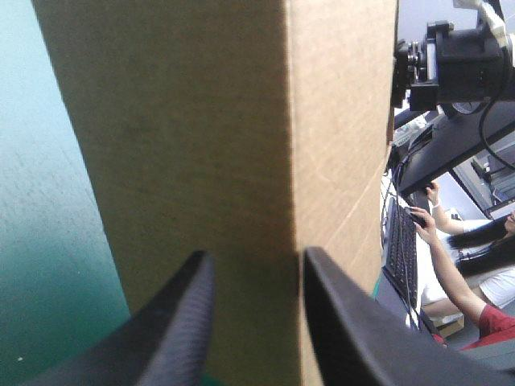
Q: The gripper needs to line up with the box seen at [229, 120]; what side-to-side move does that take?
A: 0.8 cm to the left, more or less.
Q: Along the gripper's pointing direction, how far is the fingertip plane from the box seen at [229, 120]?
A: 0.7 cm ahead.
Q: Vertically, in the tool's frame, how far is it from the tool tip's line to the box seen at [229, 120]?
A: About 4.7 cm up.
